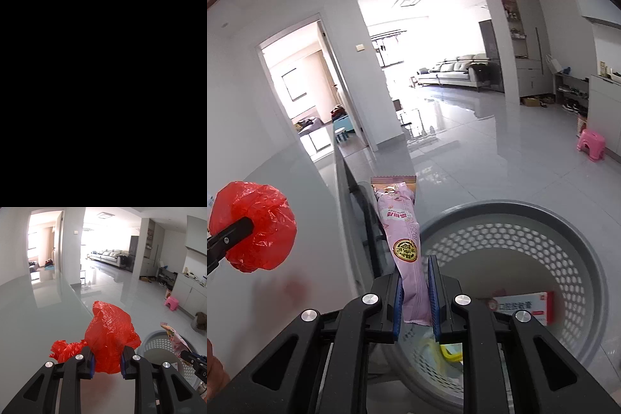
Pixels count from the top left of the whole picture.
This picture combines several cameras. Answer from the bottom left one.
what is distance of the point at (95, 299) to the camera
193.4 centimetres
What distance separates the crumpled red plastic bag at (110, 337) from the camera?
9.5 centimetres
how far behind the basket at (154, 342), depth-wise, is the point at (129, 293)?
195.2 centimetres
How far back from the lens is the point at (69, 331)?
26.7 centimetres
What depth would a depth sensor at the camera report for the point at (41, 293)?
43.6 centimetres
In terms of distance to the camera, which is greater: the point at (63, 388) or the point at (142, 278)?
The point at (142, 278)
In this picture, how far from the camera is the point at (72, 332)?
26.5 centimetres
